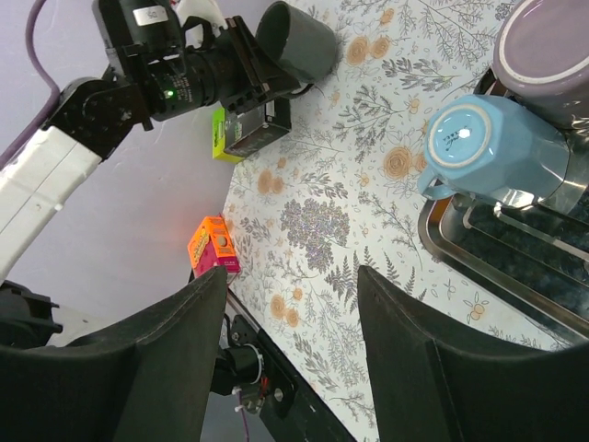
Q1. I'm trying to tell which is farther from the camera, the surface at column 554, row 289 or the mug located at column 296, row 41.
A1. the mug located at column 296, row 41

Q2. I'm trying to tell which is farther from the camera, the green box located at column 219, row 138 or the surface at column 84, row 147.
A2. the green box located at column 219, row 138

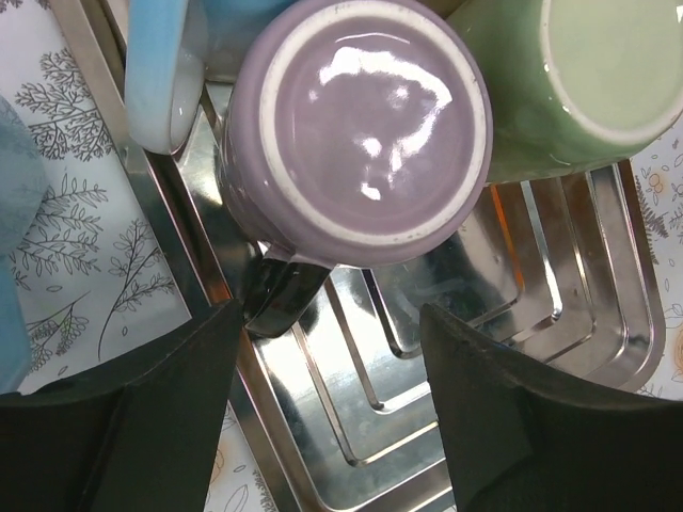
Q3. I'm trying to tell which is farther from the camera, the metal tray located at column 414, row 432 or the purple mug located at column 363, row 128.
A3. the metal tray

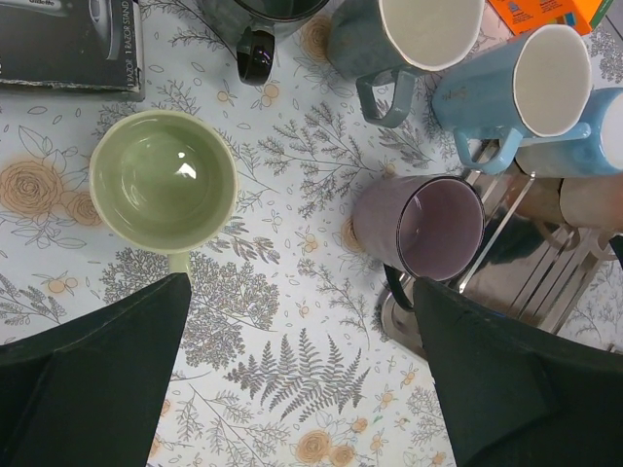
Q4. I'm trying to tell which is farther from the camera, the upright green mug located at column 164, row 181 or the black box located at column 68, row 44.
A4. the upright green mug

